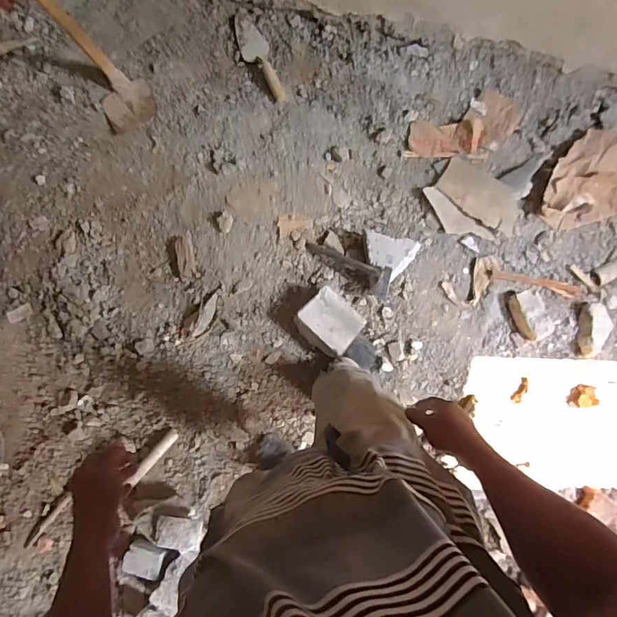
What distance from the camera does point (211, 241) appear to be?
4.427 feet

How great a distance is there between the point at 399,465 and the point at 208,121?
1.25m

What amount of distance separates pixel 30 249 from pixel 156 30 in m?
0.82

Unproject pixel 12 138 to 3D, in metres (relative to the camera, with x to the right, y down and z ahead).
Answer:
(-0.952, -0.547, 1.414)

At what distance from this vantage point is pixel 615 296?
4.369ft

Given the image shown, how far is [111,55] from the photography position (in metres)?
1.44

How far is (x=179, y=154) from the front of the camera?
1395 mm

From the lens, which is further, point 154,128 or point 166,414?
point 154,128

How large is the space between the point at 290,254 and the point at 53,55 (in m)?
1.03

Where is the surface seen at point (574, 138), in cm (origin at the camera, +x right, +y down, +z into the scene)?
(79.7, -50.8, 137.6)

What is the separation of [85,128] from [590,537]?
5.348ft

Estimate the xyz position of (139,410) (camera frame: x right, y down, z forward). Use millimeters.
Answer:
(-494, 297, 1277)

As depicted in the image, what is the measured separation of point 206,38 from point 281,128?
40.2 centimetres

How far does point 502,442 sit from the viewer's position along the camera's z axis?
4.096 feet

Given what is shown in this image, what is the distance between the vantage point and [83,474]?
57.5 cm

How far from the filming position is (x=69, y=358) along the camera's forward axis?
128.3cm

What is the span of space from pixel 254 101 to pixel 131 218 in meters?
0.53

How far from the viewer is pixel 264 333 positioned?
51.56 inches

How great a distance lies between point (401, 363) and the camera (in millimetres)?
1281
